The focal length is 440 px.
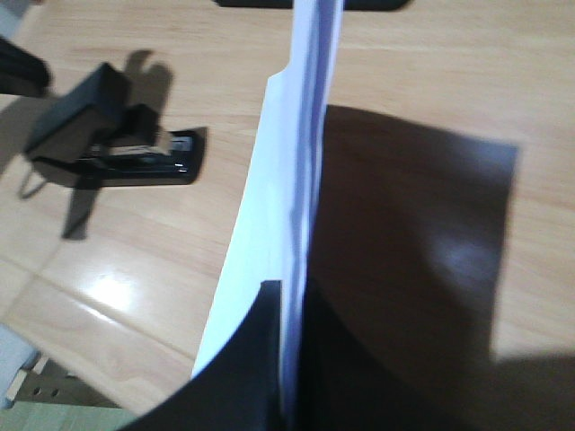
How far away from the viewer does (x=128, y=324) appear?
283mm

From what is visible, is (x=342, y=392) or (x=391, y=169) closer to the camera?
(x=342, y=392)

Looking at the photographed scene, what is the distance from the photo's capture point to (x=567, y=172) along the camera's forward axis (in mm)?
229

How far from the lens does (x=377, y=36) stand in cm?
31.4

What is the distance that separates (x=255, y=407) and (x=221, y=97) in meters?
0.31

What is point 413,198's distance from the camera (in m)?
0.25

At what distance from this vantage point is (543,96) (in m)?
0.25

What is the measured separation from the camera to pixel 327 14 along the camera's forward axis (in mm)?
103

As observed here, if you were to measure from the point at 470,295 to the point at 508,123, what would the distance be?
10.3 cm

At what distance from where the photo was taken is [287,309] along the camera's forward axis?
10.5cm

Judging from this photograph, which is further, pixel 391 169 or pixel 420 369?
pixel 391 169

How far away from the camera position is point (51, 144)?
0.28 metres

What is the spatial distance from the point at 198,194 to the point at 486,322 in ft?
0.64

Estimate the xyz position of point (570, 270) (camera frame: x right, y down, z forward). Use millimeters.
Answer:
(132, 33, 208)

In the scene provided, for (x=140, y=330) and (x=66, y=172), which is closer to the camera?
(x=140, y=330)

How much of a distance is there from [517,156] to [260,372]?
0.22 m

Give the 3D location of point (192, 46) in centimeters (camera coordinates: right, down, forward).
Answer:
(-8.4, -13.6, 39.1)
